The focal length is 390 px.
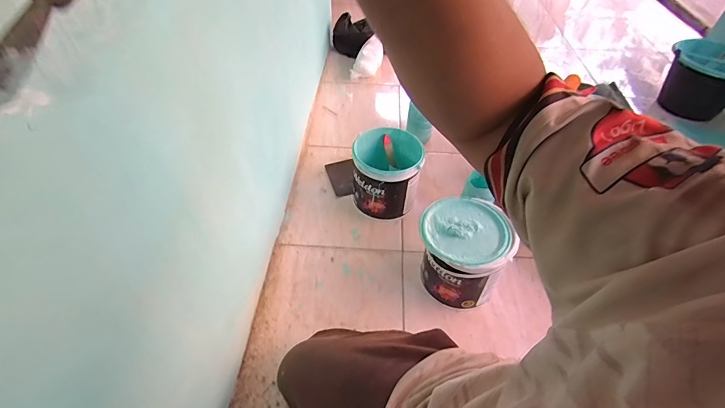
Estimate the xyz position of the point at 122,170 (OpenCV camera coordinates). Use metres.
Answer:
(-0.230, -0.032, 0.372)

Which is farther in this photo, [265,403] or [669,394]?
[265,403]

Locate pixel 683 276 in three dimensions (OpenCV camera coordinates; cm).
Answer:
(14.7, 3.3, 17.9)

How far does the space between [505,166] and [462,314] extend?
2.049ft

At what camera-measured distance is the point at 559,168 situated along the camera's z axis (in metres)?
0.223

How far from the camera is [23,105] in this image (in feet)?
0.889

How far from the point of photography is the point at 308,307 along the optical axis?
0.839m

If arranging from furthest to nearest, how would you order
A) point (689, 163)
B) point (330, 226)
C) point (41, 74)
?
point (330, 226)
point (41, 74)
point (689, 163)

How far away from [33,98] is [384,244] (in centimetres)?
73.9

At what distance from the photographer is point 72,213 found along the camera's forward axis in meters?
0.319

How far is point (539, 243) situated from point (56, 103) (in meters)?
0.364

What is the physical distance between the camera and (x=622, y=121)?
0.724ft

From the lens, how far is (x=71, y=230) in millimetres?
320

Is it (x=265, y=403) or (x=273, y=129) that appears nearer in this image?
(x=265, y=403)

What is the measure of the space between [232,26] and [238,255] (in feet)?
1.221

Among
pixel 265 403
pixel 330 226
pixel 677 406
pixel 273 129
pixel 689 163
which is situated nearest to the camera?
pixel 677 406

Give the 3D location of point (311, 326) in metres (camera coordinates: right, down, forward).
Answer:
(-0.105, 0.255, 0.807)

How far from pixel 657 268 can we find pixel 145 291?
450 millimetres

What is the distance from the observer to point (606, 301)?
0.684 ft

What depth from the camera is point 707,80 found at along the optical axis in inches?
49.91

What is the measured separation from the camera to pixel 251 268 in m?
0.773

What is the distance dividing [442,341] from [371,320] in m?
0.282

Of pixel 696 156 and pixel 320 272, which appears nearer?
pixel 696 156
